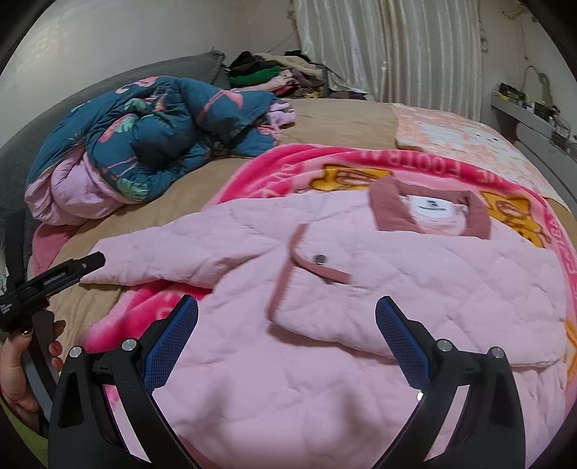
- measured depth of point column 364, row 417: 13.5 centimeters.
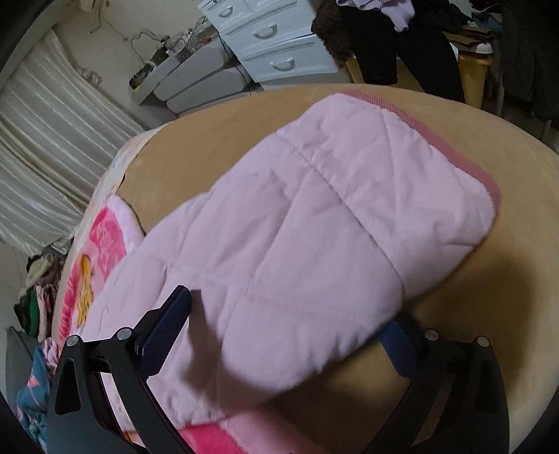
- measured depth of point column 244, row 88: 102.9 centimeters.
